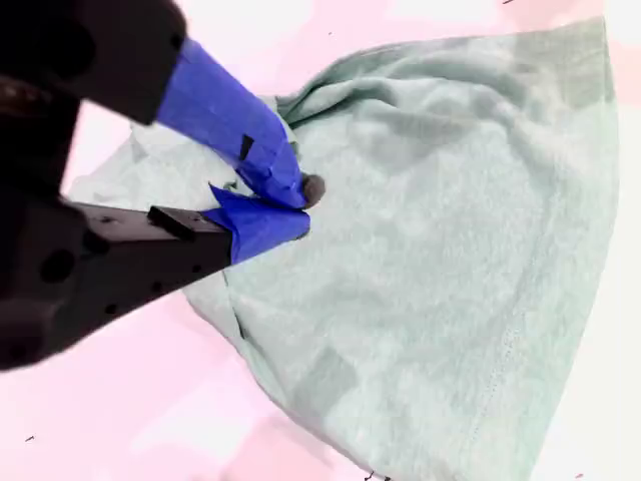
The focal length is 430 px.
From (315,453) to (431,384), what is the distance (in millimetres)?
48

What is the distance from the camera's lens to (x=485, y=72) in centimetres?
18.9

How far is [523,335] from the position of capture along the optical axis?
14.4 centimetres

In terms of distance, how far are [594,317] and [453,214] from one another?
60mm

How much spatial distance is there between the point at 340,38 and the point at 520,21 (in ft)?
0.328

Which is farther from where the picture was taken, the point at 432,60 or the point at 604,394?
the point at 432,60

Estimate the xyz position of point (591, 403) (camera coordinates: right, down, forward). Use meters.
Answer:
(0.076, 0.058, 0.135)

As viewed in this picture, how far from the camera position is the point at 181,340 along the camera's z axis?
191mm

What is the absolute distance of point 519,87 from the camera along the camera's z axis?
7.24 inches

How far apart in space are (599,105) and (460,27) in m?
0.096

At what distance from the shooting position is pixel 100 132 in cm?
29.1

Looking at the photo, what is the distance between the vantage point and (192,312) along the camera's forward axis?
7.71 inches

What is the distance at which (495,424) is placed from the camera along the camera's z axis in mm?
136

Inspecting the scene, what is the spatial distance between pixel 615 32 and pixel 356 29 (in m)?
0.135

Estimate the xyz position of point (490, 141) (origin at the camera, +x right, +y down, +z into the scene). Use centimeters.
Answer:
(6.0, -4.0, 17.6)

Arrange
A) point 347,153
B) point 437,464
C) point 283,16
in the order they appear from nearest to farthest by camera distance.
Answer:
point 437,464 < point 347,153 < point 283,16

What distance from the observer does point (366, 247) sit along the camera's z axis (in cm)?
17.2

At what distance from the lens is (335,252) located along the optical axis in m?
0.174

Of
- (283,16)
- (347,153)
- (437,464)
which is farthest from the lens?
(283,16)

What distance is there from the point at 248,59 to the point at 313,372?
22.5cm

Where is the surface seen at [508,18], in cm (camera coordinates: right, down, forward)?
(8.5, -12.1, 22.7)

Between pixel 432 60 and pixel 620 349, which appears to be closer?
pixel 620 349
